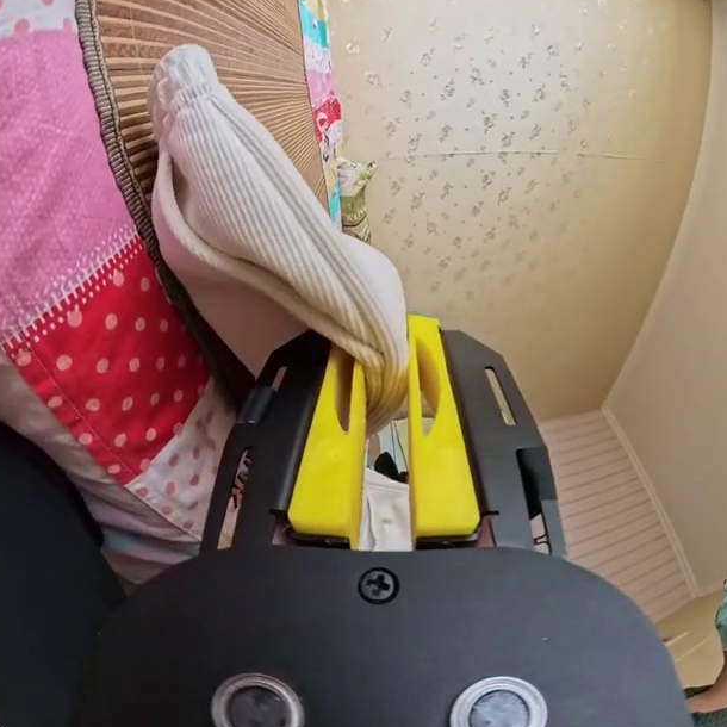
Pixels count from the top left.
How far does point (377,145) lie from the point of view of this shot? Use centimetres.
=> Looks like 153.7 cm.
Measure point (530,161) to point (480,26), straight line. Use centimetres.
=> Roughly 81.4 cm in a straight line.
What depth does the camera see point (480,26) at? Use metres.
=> It's roughly 1.044 m from the lens.
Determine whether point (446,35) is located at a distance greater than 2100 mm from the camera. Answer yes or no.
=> no
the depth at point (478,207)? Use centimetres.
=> About 179.8 cm.
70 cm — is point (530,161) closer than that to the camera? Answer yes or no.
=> no
